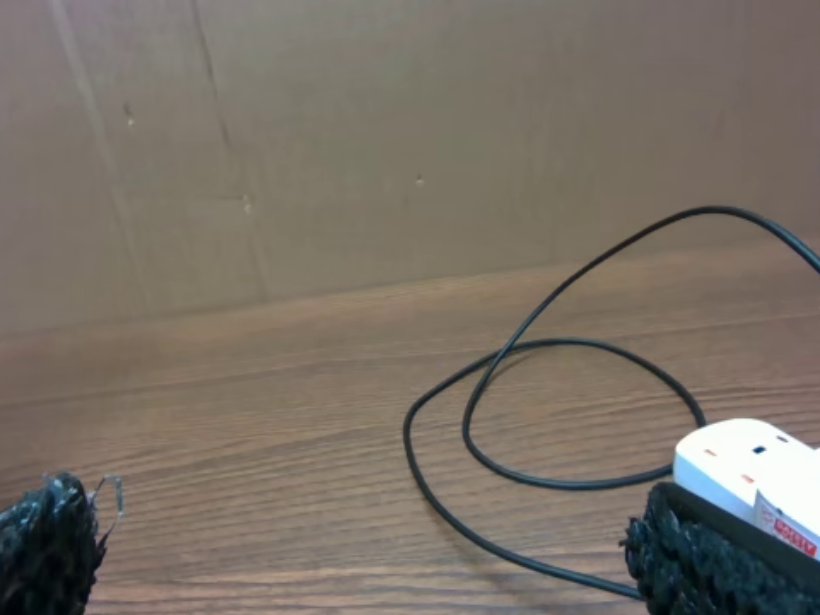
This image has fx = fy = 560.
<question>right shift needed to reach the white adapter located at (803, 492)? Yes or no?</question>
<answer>yes</answer>
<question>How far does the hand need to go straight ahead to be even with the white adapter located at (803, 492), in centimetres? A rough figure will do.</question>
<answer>12</answer>
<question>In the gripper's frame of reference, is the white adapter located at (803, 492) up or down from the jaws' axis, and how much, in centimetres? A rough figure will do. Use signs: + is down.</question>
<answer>11</answer>
